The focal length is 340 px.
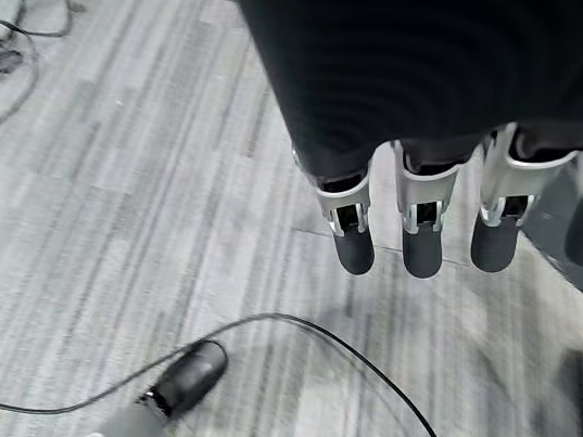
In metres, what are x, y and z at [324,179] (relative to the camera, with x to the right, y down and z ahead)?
(0.009, -0.010, 0.090)

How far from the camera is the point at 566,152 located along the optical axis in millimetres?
78

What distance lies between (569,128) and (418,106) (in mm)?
34

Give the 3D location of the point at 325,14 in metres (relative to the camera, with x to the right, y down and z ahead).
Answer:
(0.004, -0.026, 0.045)

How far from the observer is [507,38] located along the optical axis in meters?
0.048

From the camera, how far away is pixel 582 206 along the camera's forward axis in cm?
11.0

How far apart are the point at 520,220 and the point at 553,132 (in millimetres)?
57

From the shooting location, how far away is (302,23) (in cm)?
4.7

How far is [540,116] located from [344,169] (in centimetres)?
3.9

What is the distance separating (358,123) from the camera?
6.6 centimetres

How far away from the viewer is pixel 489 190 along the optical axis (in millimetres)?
112

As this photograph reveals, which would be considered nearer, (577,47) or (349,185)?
(577,47)

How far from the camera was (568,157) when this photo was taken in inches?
3.13

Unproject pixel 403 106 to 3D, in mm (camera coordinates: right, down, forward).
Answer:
(20, -20, 62)

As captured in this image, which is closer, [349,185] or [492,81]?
[492,81]

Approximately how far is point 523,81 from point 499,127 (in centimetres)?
1.6

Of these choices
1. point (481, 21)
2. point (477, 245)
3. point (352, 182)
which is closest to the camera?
point (481, 21)

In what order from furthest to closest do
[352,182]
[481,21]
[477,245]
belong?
1. [477,245]
2. [352,182]
3. [481,21]

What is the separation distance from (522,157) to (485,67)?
1.70 inches

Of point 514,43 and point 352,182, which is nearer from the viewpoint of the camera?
point 514,43

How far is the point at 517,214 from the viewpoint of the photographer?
11.4 centimetres

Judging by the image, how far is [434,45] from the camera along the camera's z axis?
0.159 feet

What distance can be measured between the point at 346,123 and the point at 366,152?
1.3cm
